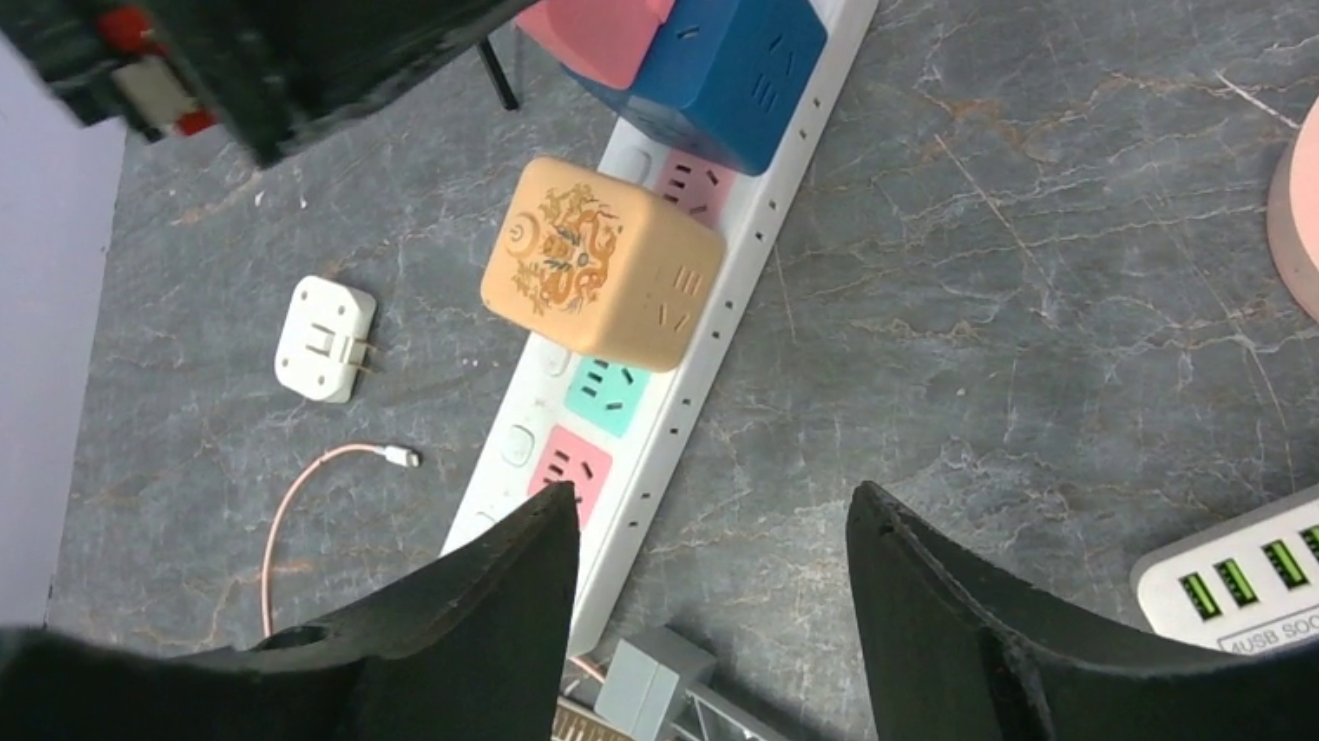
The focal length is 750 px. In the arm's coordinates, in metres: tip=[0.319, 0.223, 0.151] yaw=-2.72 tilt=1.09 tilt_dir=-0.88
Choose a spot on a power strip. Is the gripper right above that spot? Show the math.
Power strip: pixel (597, 436)
Where the gripper would land: (892, 504)
Offset right in the picture ≈ -0.110 m
Offset up in the picture ≈ 0.028 m
Picture right, in the arm's axes = (cos(yaw), sin(yaw)) = (cos(-2.72), sin(-2.72)) = (-0.912, -0.409)
Picture up, in the arm's axes = (-sin(yaw), cos(yaw)) = (0.409, -0.912)
Move = offset right × picture right + offset up × picture up = -0.110 × (-0.912, -0.409) + 0.028 × (0.409, -0.912) = (0.112, 0.019) m
Goal = tip + move = (0.319, 0.223) + (0.112, 0.019) = (0.431, 0.242) m
Length of the move = √(0.112² + 0.019²) = 0.114 m
Lined up (within 0.02 m)? 0.114 ≥ 0.02, so no
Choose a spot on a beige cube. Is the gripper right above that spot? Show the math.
Beige cube: pixel (603, 262)
Where the gripper would land: (892, 504)
Offset right in the picture ≈ -0.066 m
Offset up in the picture ≈ 0.076 m
Picture right, in the arm's axes = (cos(yaw), sin(yaw)) = (cos(-2.72), sin(-2.72)) = (-0.912, -0.409)
Picture up, in the arm's axes = (-sin(yaw), cos(yaw)) = (0.409, -0.912)
Move = offset right × picture right + offset up × picture up = -0.066 × (-0.912, -0.409) + 0.076 × (0.409, -0.912) = (0.091, -0.042) m
Goal = tip + move = (0.319, 0.223) + (0.091, -0.042) = (0.410, 0.181) m
Length of the move = √(0.091² + (-0.042)²) = 0.100 m
Lined up (within 0.02 m)? 0.100 ≥ 0.02, so no
